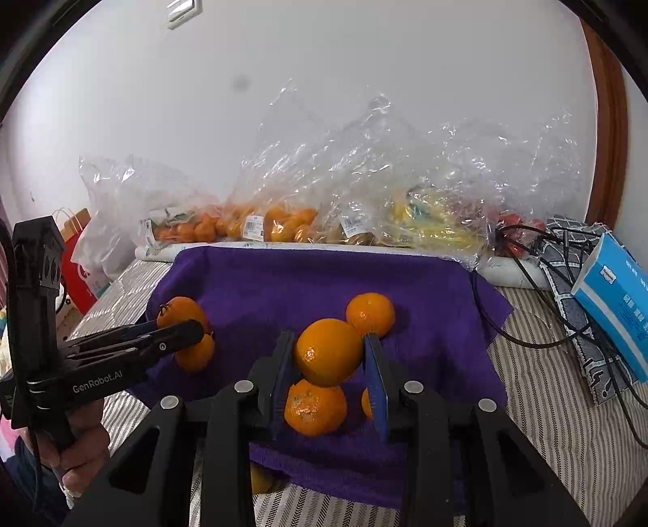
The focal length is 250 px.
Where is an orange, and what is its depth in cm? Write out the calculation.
Location: (327, 355)
Endpoints: (304, 376), (352, 327)
Size in pixels = √((352 - 304)² + (376 - 327)²) = 69 px
True size ≈ 3.1 cm
Distance = focal length × true size / size in pixels = 250 × 3.1 / 69 = 11.2 cm
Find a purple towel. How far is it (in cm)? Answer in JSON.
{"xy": [253, 293], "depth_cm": 27.7}
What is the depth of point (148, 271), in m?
0.374
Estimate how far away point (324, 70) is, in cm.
28.7
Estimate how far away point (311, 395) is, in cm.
14.2
